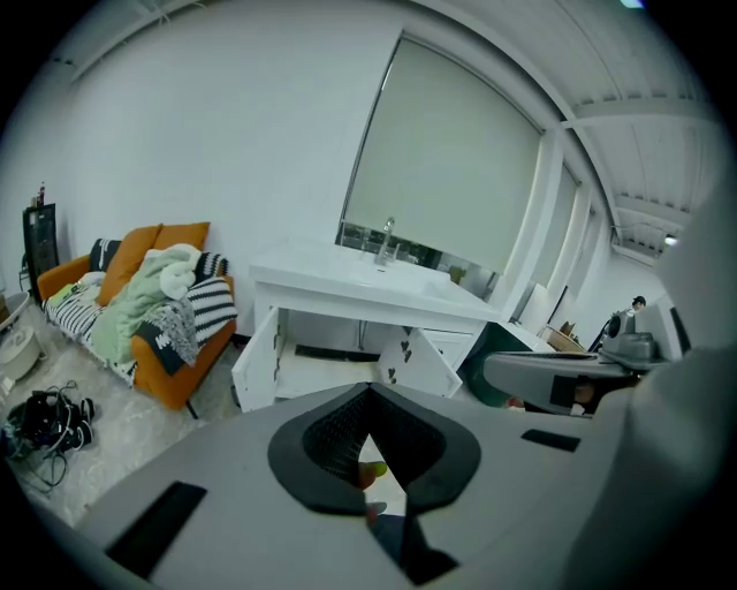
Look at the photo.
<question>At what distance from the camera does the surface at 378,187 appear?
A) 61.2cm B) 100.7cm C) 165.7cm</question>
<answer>B</answer>
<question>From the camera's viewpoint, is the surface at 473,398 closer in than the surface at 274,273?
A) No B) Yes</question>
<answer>A</answer>
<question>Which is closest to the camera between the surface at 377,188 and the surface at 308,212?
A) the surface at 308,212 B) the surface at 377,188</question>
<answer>A</answer>
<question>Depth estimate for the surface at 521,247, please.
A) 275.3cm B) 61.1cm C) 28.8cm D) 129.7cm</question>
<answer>D</answer>
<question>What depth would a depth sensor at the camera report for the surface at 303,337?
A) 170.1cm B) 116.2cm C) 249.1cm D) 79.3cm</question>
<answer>B</answer>
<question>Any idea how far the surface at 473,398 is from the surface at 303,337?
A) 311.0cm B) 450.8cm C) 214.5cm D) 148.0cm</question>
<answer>D</answer>
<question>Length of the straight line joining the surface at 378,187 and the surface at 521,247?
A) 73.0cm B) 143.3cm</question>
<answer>B</answer>
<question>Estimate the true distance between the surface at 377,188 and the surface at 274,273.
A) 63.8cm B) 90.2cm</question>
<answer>B</answer>
